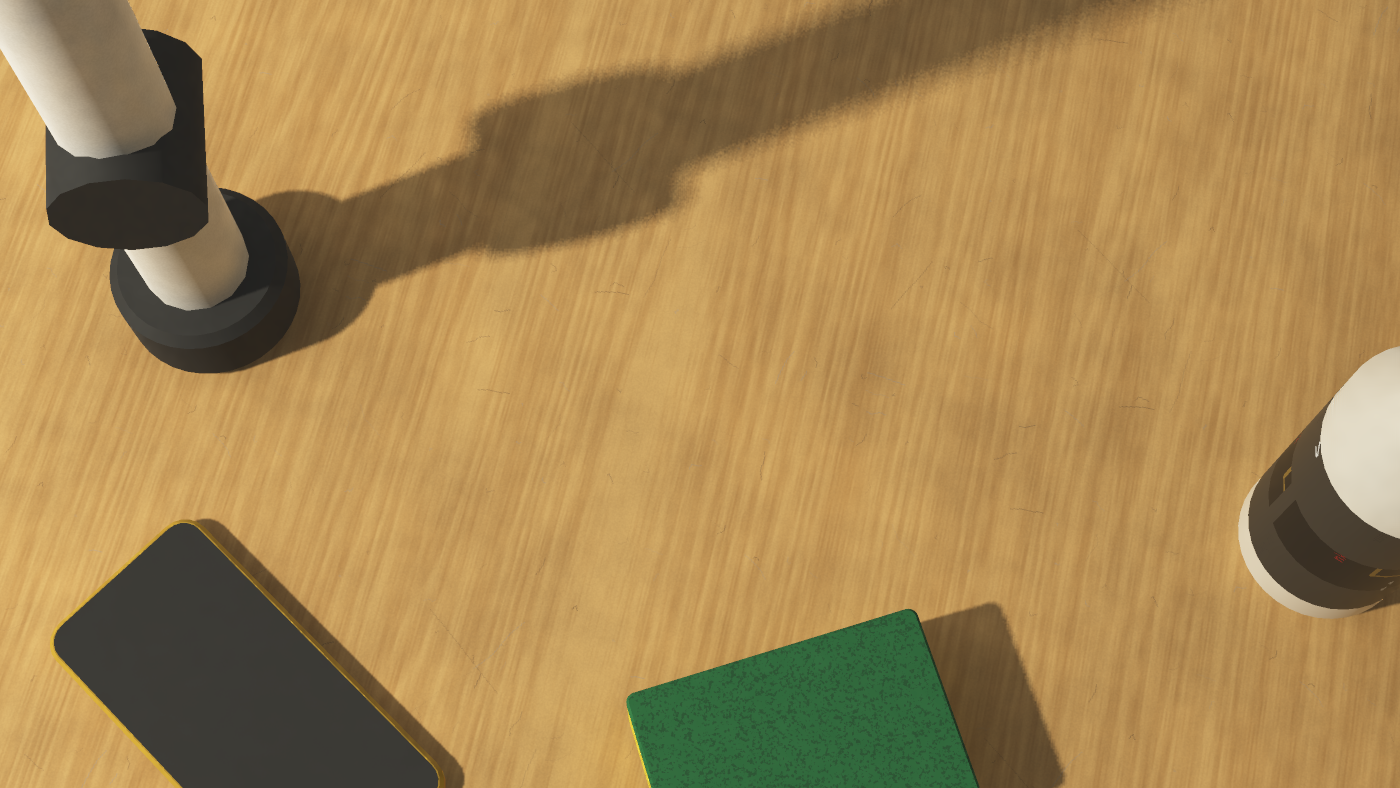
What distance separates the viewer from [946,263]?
31.97 inches

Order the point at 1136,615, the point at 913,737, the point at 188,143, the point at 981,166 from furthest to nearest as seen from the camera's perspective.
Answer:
the point at 981,166, the point at 1136,615, the point at 913,737, the point at 188,143

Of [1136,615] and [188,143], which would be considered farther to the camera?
[1136,615]

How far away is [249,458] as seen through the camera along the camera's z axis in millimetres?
780

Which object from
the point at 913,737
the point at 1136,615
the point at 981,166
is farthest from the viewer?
the point at 981,166

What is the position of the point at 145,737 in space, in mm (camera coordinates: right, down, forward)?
(-208, 129, 733)

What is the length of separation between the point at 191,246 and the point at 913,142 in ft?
1.001

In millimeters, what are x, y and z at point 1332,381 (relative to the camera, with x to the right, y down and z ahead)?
(258, -5, 795)

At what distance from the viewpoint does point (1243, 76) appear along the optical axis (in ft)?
2.769

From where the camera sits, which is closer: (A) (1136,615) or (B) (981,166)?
(A) (1136,615)

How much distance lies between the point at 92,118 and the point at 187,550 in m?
0.203

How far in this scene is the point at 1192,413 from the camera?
790mm

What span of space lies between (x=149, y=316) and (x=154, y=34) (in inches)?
5.43

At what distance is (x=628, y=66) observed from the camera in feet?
2.768

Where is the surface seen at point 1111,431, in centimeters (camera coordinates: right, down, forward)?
(16.6, 1.5, 78.7)

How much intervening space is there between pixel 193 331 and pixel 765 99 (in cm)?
26.0

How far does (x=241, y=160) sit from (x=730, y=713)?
1.046 feet

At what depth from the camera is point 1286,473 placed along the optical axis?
71.1 centimetres

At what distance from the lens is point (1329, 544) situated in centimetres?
69.4

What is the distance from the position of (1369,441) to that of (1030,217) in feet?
0.705

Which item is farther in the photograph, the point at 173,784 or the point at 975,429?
the point at 975,429

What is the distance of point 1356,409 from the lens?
650mm

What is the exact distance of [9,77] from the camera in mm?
840
